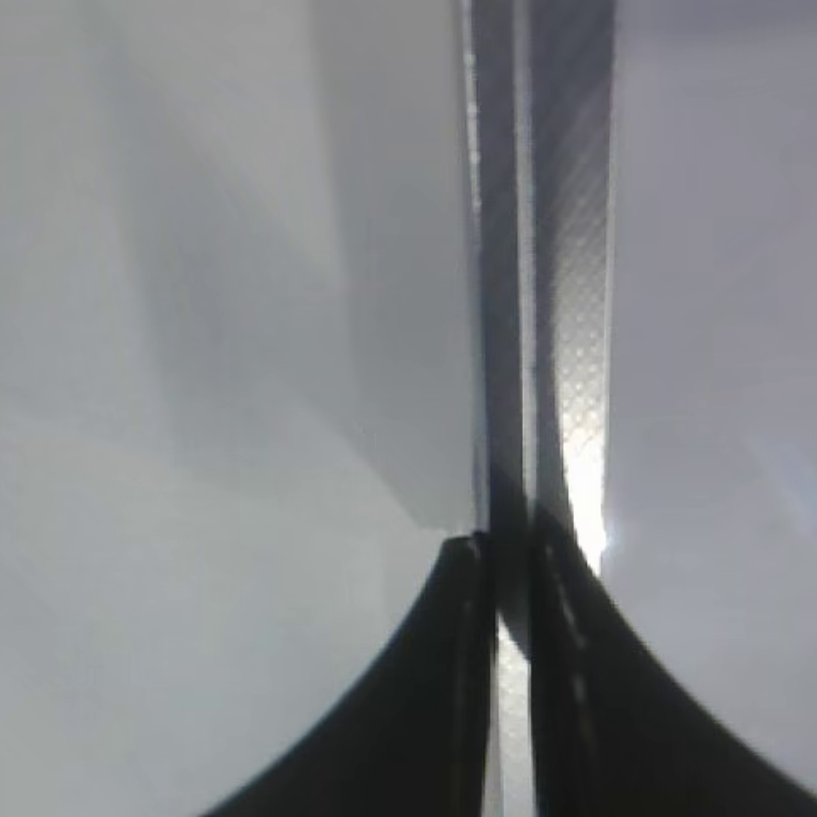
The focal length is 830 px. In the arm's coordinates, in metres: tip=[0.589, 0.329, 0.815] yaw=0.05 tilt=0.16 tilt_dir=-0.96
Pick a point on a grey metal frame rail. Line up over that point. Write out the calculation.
Grey metal frame rail: pixel (547, 256)
Where the gripper would land: (505, 559)
Offset right in the picture ≈ 0.005 m
Offset up in the picture ≈ 0.052 m
Picture right, in the arm's axes = (cos(yaw), sin(yaw)) = (cos(0.05), sin(0.05)) = (0.999, 0.050)
Picture up, in the arm's axes = (-sin(yaw), cos(yaw)) = (-0.050, 0.999)
Move = offset right * picture right + offset up * picture up = 0.005 * (0.999, 0.050) + 0.052 * (-0.050, 0.999) = (0.002, 0.052) m
Target = tip + move = (0.589, 0.329) + (0.002, 0.052) = (0.591, 0.381) m
Length of the move = sqrt(0.002^2 + 0.052^2) = 0.052 m
Lined up before moving (within 0.02 m)? 0.052 >= 0.02, so no
